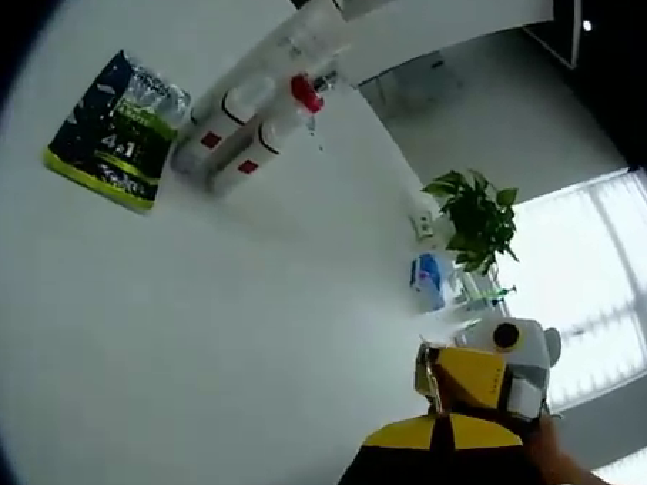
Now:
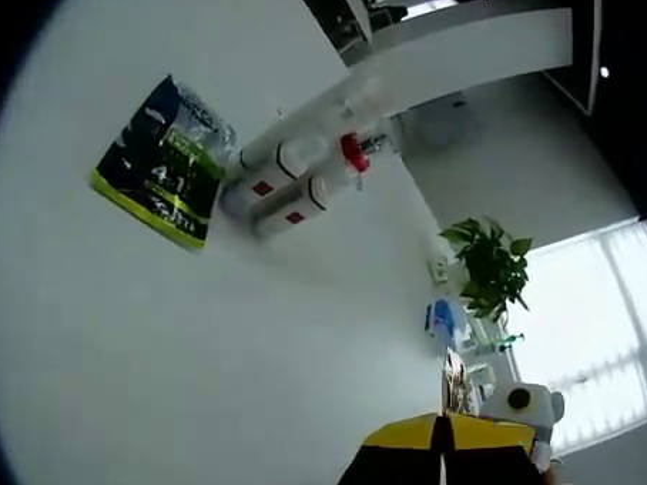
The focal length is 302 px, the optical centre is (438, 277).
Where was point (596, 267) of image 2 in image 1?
[586, 219]
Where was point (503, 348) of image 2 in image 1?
[496, 302]
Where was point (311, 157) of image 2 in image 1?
[256, 98]
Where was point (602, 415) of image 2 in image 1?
[600, 369]
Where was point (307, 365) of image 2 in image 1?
[273, 325]
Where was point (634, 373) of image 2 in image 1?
[631, 324]
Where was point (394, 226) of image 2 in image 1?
[371, 181]
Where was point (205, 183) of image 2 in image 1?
[157, 145]
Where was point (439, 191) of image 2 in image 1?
[422, 151]
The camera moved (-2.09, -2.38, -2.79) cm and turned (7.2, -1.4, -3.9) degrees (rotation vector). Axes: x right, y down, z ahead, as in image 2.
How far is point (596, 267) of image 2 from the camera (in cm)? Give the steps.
Match in image 1: (586, 219)
Lens distortion: too large to triangulate
Estimated depth ≈ 235.3 cm
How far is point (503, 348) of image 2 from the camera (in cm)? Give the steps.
Match in image 1: (496, 302)
Lens distortion: small
Without the rotation = (496, 302) rotated by (-7.2, 1.4, 3.9) degrees = (502, 345)
Parallax in y = 345 - 348 = -3 px, too small to triangulate
Estimated depth ≈ 125.8 cm
